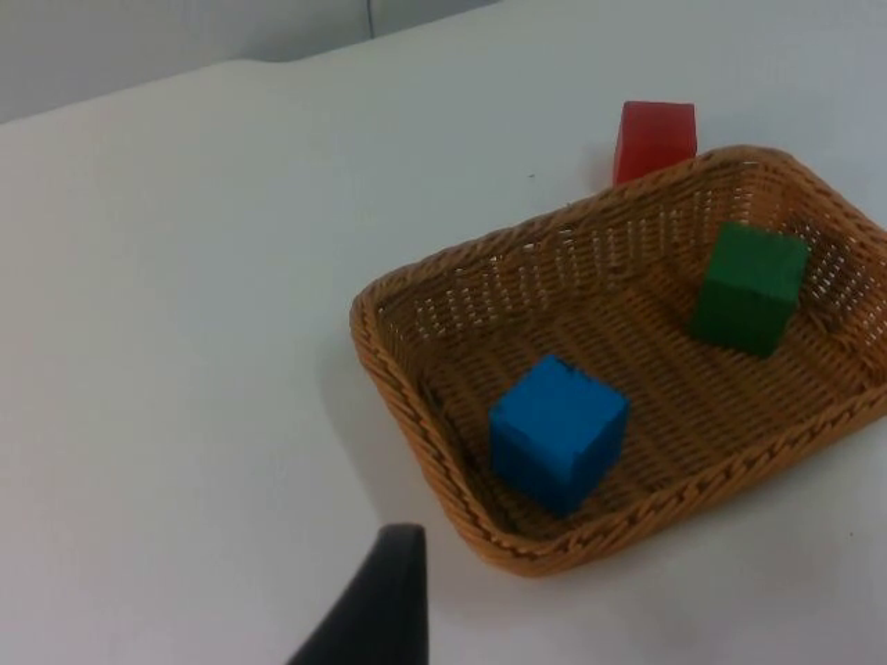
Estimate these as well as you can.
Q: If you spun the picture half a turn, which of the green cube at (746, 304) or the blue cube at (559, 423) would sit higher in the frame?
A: the blue cube
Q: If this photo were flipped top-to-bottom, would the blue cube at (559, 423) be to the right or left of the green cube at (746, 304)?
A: left
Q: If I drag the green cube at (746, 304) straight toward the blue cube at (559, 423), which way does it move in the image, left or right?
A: left
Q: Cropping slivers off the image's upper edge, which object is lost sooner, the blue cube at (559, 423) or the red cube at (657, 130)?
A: the red cube
